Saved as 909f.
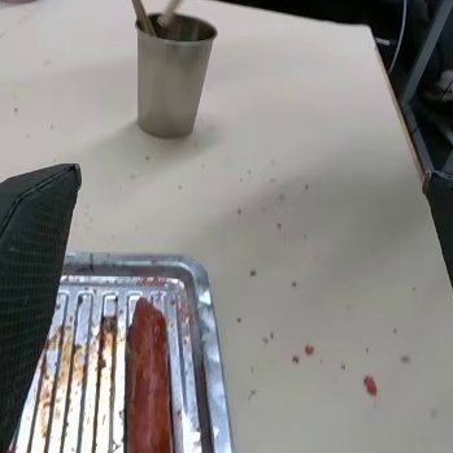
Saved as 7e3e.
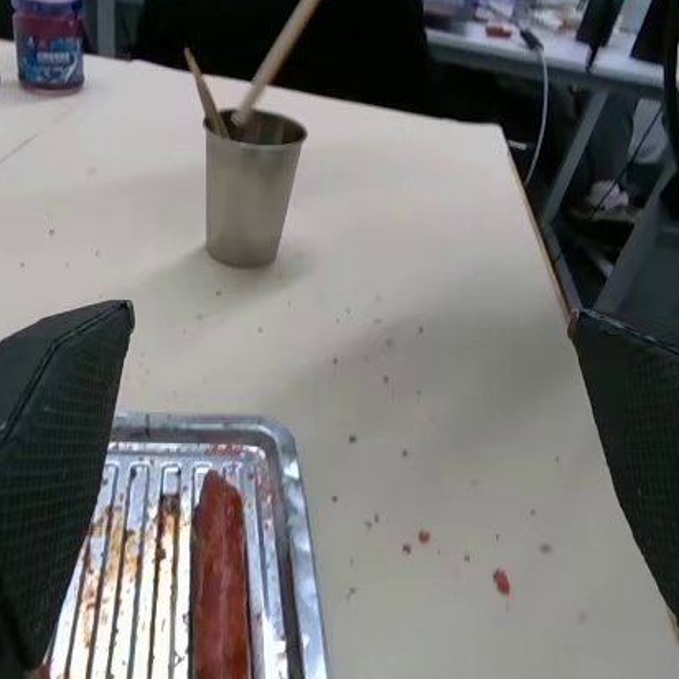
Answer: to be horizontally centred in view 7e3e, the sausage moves right.
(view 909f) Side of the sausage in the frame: left.
